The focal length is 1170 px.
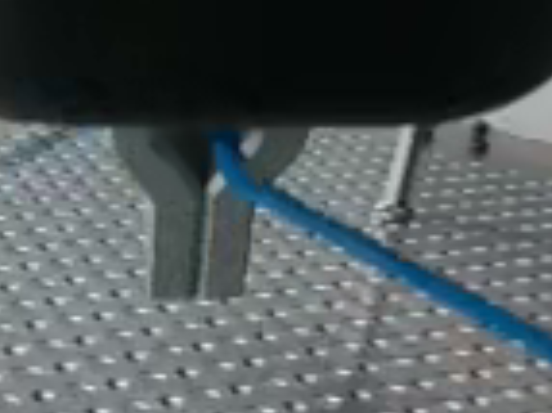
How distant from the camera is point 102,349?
0.428m

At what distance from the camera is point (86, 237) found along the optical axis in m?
0.504

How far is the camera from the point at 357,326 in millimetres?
481

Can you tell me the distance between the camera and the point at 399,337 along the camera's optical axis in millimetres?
481

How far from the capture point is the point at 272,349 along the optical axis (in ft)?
1.481

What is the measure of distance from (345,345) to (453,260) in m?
0.106

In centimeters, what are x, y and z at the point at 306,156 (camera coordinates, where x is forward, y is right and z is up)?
(63.2, 1.6, 2.7)

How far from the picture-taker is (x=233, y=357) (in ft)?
1.445

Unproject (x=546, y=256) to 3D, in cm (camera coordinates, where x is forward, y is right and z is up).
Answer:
(57.7, 12.5, -2.4)

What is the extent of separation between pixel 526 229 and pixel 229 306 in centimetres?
19.2

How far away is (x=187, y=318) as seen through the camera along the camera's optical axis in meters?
0.460

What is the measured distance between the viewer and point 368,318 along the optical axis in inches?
19.24

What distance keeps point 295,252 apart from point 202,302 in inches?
2.55

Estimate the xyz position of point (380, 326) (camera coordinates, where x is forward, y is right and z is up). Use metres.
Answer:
(0.484, 0.041, -0.048)

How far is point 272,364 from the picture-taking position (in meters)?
0.442
